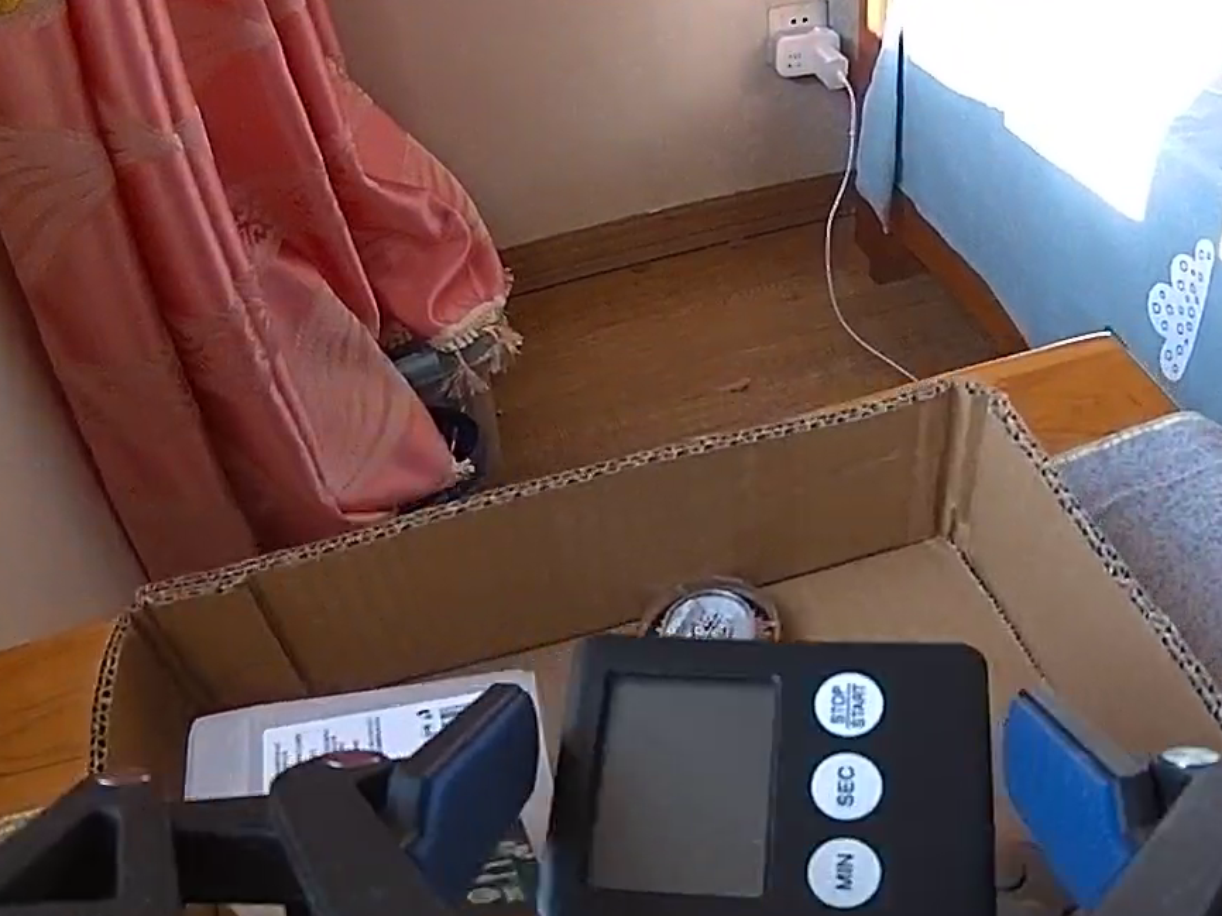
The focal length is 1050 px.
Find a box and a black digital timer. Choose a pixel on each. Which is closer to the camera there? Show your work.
Box: pixel (912, 511), depth ≈ 32.5 cm
Black digital timer: pixel (802, 799), depth ≈ 14.0 cm
Compare the depths: 14.0 < 32.5
Closer to the camera: black digital timer
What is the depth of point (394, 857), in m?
0.076
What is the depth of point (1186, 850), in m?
0.081
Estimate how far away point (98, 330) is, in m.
0.651
